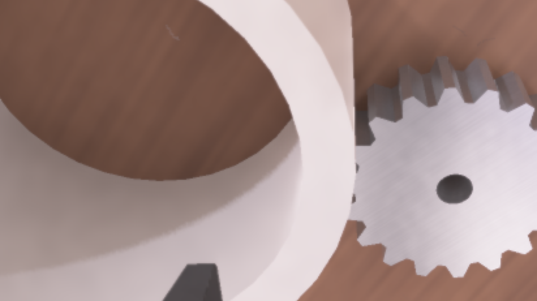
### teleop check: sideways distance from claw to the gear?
0.8 cm to the right

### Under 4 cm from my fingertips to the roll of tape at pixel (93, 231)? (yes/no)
no

